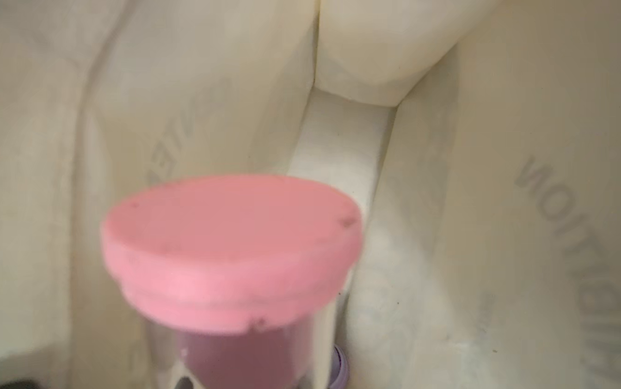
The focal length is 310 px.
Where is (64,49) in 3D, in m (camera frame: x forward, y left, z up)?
(0.055, 0.048, 0.026)

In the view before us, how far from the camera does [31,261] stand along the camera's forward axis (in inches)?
2.26

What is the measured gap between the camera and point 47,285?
5.9cm

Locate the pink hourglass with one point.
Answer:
(233, 238)

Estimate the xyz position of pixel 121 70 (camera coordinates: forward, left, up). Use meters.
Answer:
(0.066, 0.043, 0.026)

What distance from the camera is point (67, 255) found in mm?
64

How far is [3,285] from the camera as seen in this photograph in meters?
0.05

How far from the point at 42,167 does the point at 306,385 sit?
0.235 feet

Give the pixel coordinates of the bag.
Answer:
(545,178)

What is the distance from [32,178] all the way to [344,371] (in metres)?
0.22

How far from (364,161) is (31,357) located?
227 millimetres

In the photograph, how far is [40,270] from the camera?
59 mm

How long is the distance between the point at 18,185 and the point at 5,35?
2.5 centimetres

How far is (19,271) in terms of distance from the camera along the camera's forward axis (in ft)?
0.18

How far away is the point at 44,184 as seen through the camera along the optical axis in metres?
0.06

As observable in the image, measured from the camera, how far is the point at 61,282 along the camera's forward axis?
0.06 meters
